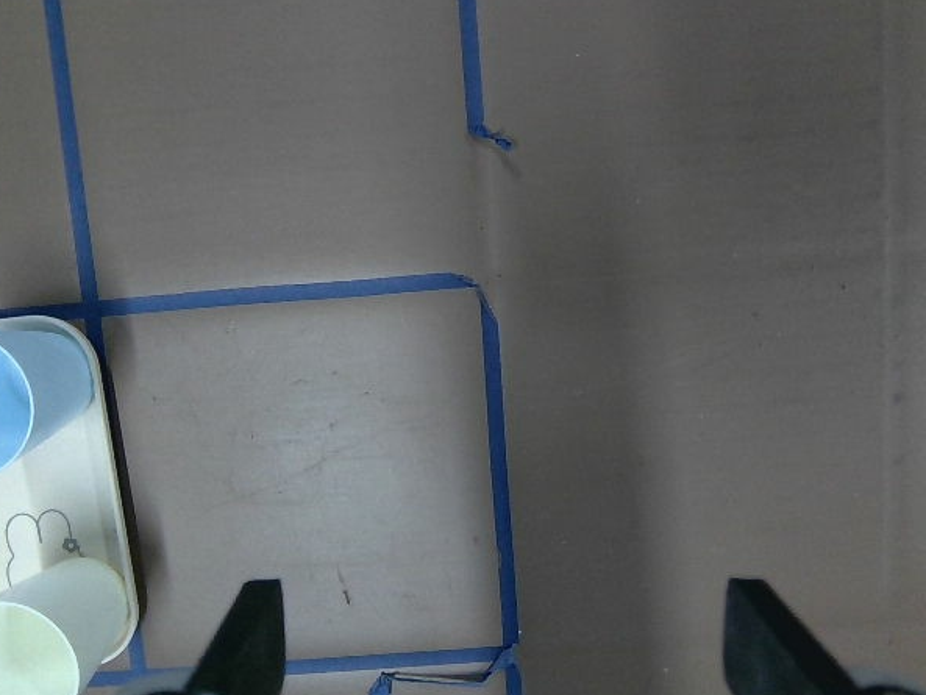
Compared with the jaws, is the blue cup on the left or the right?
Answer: left
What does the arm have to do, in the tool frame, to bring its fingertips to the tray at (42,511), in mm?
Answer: left by 272, down by 85, forward by 287
